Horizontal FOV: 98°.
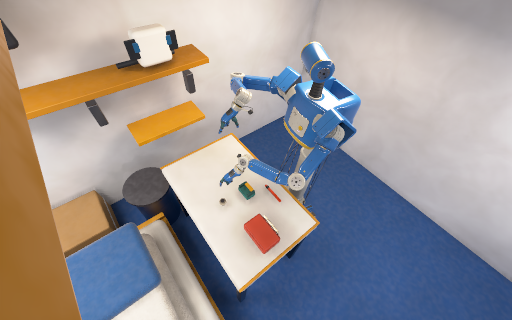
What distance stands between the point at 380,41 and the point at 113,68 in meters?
2.313

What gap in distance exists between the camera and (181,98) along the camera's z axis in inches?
84.39

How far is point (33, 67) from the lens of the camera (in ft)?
4.404

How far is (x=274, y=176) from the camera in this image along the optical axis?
123.8cm

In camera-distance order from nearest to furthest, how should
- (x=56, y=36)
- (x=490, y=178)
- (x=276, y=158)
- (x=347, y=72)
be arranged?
(x=56, y=36) → (x=490, y=178) → (x=347, y=72) → (x=276, y=158)

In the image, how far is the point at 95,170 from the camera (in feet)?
6.776

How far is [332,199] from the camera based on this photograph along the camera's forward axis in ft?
8.767

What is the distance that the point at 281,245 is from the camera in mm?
1465

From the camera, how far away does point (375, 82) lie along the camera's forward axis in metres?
2.364

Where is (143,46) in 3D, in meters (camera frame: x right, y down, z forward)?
(-0.692, -0.699, 1.369)

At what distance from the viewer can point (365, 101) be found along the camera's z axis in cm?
255.5

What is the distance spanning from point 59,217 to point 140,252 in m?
1.092

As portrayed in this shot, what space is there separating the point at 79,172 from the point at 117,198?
58.4 cm

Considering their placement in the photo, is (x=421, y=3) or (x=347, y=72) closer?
(x=421, y=3)

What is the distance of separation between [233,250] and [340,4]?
100.12 inches

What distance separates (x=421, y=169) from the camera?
240.7cm

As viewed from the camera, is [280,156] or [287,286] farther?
[280,156]

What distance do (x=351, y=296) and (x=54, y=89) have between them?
276.7 cm

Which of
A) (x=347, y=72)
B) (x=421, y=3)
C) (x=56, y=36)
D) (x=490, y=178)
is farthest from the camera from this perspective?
(x=347, y=72)

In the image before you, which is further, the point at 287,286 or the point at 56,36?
the point at 287,286

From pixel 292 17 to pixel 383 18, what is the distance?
87.0 cm

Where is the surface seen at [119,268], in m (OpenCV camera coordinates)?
(-0.879, 0.699, 1.432)

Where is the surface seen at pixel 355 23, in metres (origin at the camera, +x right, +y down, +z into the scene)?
(1.006, -1.380, 2.249)
